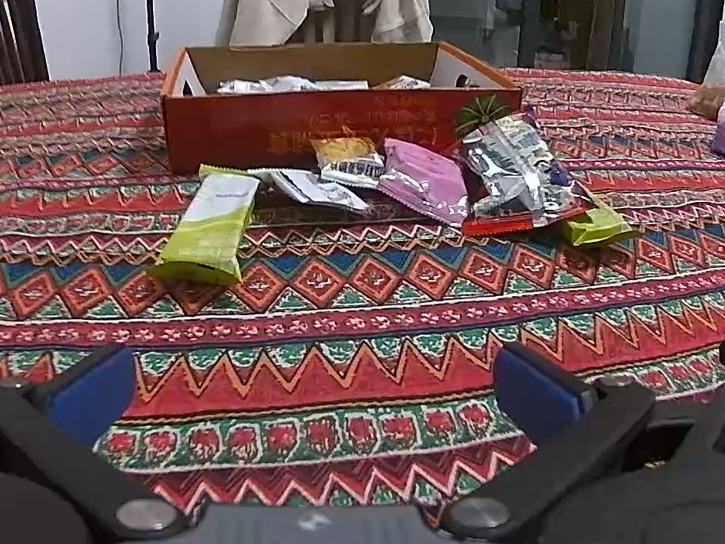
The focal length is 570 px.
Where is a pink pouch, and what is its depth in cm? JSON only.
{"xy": [423, 180], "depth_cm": 40.5}
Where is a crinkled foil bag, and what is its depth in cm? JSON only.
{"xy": [511, 177], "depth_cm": 39.4}
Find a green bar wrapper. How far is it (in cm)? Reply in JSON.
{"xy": [209, 226], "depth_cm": 36.3}
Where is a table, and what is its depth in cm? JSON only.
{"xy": [397, 311], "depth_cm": 32.0}
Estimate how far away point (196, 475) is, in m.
0.216
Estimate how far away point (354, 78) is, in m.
0.692
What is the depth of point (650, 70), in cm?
243.0
